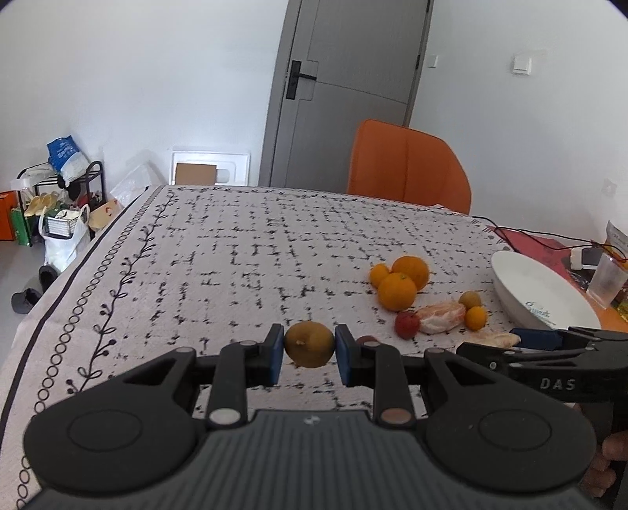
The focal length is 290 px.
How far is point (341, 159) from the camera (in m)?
1.722
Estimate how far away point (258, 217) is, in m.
0.400
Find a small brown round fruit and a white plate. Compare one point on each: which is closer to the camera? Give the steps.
Small brown round fruit: at (308, 342), depth ≈ 13.0 cm
White plate: at (537, 298), depth ≈ 33.5 cm
Comparison: 13.0 < 33.5
Closer: small brown round fruit
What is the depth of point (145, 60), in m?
1.136
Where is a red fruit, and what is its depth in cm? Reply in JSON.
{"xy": [406, 323], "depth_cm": 24.0}
